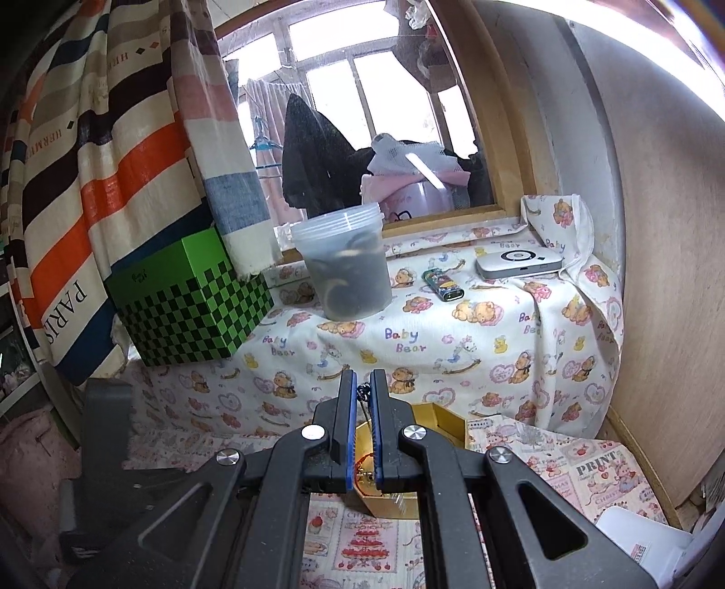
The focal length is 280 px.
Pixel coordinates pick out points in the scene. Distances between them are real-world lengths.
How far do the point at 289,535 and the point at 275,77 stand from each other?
1.52 m

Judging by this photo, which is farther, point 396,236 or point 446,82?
point 446,82

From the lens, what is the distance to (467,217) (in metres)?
0.36

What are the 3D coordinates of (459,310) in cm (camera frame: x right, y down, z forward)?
(8.9, 0.4, 24.5)

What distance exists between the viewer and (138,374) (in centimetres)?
34.3

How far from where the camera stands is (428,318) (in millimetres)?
251

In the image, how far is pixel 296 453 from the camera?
0.07 meters

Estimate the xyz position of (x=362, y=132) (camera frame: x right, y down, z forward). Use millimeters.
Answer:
(2, -936, 1304)

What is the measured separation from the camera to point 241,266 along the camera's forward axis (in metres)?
0.29

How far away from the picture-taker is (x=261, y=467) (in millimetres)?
66

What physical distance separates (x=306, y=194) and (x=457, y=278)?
0.35 metres

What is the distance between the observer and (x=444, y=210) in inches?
16.24

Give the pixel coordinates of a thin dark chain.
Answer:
(363, 391)

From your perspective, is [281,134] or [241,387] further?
[281,134]

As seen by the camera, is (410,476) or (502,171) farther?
(502,171)

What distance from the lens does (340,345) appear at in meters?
0.27

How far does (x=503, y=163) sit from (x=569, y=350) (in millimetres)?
267

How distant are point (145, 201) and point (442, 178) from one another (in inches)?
18.27
